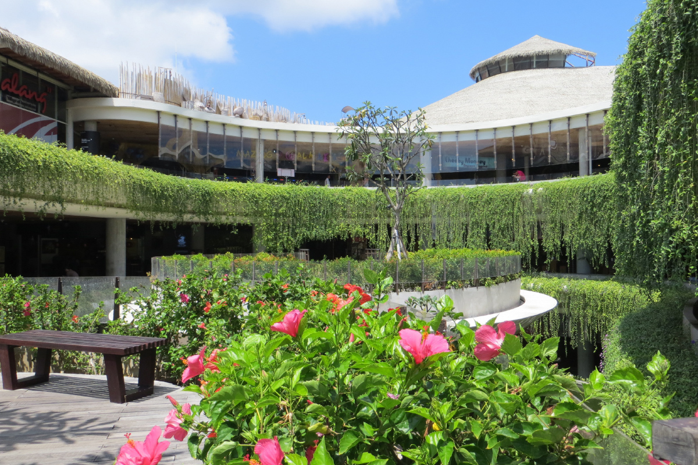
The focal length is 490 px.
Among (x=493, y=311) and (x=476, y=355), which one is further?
(x=493, y=311)

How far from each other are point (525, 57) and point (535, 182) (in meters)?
23.0

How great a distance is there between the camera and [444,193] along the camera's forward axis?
22.6m

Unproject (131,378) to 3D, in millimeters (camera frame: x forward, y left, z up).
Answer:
(5668, 2544, -1709)

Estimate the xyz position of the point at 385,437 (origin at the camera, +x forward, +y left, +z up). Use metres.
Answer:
(1.32, -0.10, -0.56)

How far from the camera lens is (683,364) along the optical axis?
8.22 metres

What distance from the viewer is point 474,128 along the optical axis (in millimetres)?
24453

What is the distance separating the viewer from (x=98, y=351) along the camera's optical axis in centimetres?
440

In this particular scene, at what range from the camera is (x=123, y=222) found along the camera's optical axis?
1808 centimetres

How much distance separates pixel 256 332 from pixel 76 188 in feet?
46.5

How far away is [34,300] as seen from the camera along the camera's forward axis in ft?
23.0

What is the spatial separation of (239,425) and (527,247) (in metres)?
21.5

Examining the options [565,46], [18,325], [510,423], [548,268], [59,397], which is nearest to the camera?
[510,423]

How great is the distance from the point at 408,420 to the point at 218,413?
0.54 m

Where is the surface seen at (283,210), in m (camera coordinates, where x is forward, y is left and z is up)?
(21.33, 2.88, 0.98)

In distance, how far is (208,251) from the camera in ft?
81.6

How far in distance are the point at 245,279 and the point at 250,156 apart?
13984 mm

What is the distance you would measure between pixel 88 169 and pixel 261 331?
582 inches

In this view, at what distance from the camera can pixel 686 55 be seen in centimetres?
759

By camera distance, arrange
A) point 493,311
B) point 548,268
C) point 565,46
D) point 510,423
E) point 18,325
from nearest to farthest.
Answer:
point 510,423, point 18,325, point 493,311, point 548,268, point 565,46

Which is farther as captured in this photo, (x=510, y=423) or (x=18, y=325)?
(x=18, y=325)

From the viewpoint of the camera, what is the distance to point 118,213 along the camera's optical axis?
16844 millimetres

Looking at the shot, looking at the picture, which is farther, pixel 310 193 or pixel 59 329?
pixel 310 193
